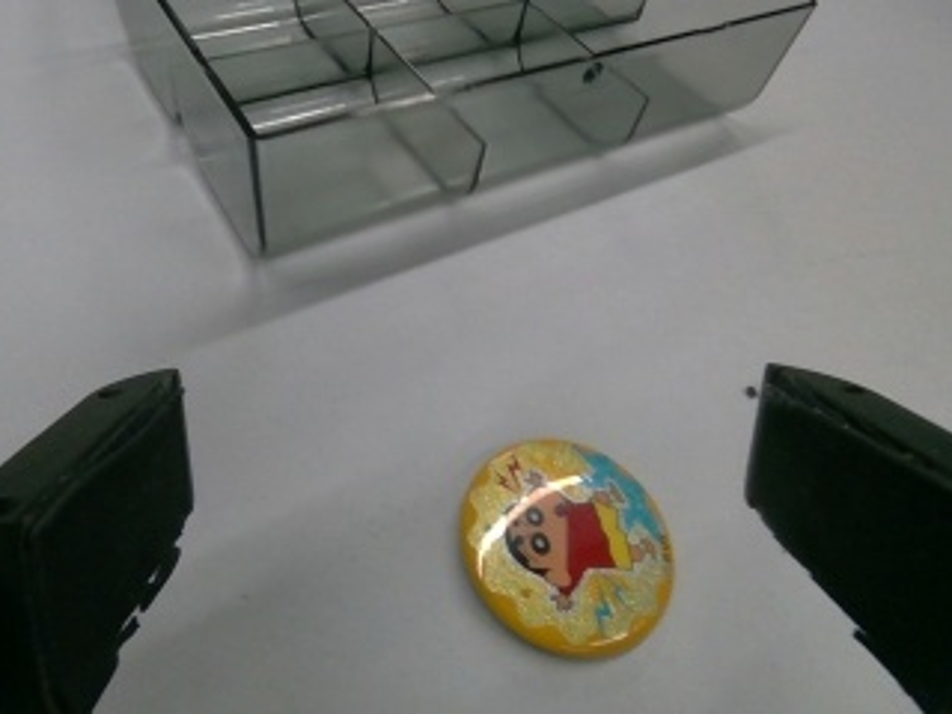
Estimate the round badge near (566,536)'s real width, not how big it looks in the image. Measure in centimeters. 4.3
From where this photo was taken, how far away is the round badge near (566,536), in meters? 0.130
